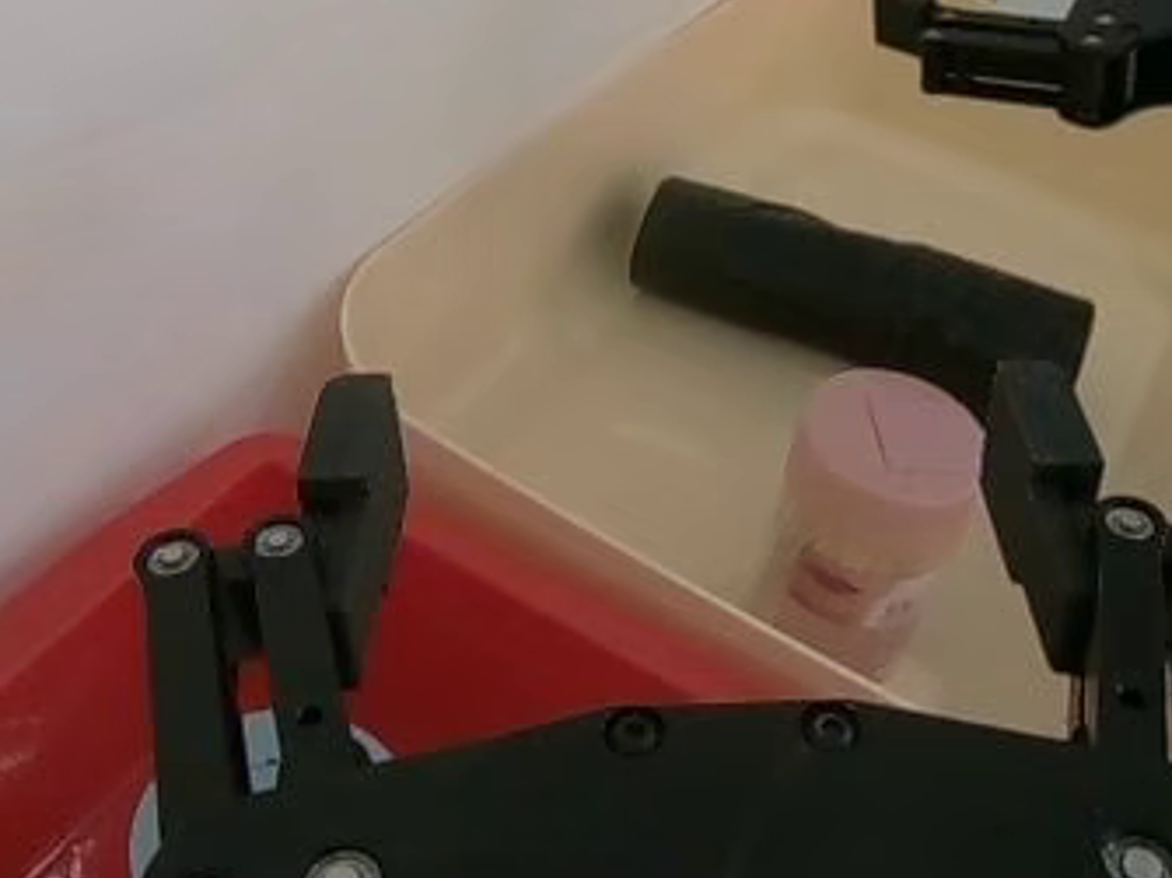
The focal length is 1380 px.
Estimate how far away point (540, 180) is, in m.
0.479
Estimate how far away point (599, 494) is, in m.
0.470
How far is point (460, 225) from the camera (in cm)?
43.6
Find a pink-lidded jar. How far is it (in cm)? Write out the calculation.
Position in the image: (883, 466)
Edges: (785, 473), (950, 556)
Apparent size = sqrt((950 - 785)^2 + (556 - 473)^2) = 185 px
Real size: about 4.9 cm
Distance = focal length * real size / apparent size = 1380 * 4.9 / 185 = 36.6 cm
